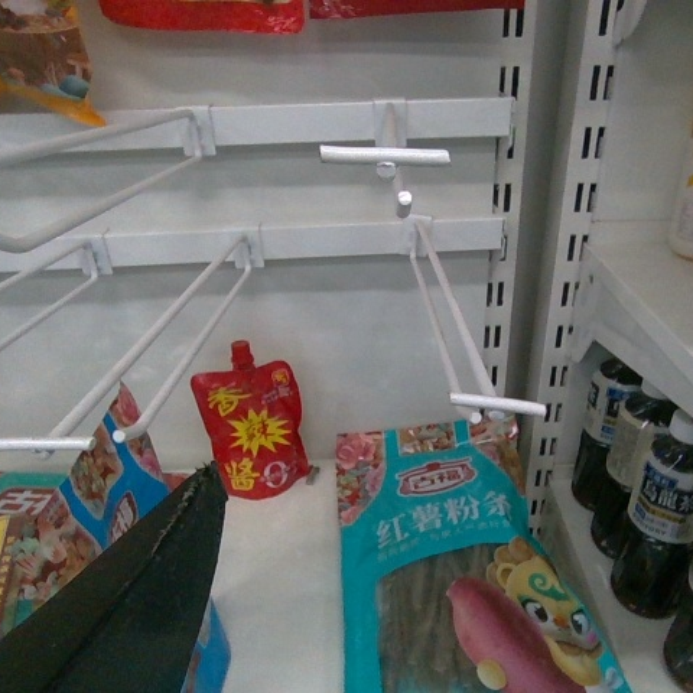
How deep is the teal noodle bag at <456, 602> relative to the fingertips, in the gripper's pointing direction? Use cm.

20.3

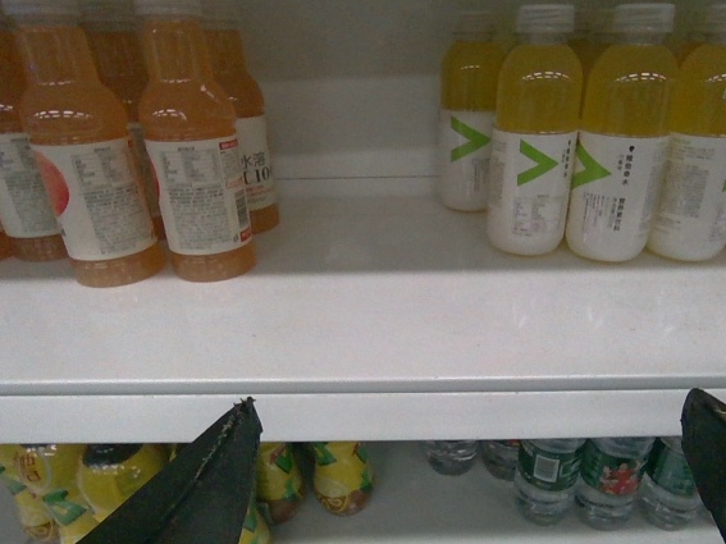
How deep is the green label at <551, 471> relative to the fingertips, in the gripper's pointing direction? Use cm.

27.5

